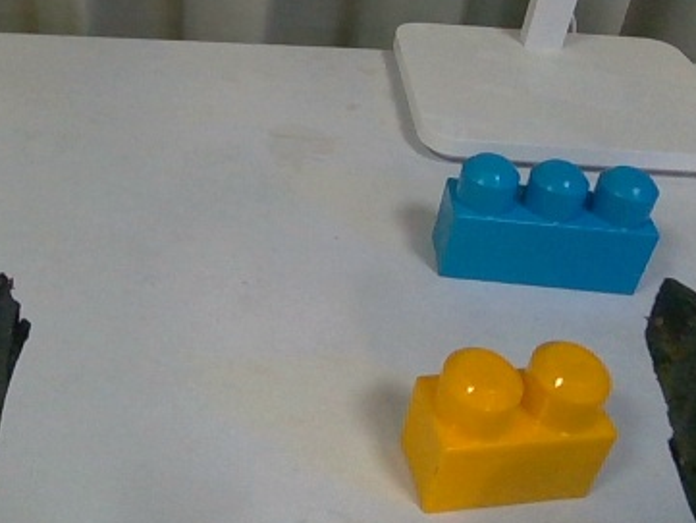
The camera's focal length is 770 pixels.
Prompt: The gripper needs to line up with the yellow block at (509, 423); what side-to-side move does that take? Use metres.
Response: Looks like 0.074 metres to the right.

Prompt: How far ahead along the tool axis is the yellow block at (509, 423) from the TCP? Use metres.
Response: Roughly 0.096 metres ahead of the tips.

Prompt: up/down in my cam frame to face the yellow block at (509, 423)
Response: It's down.

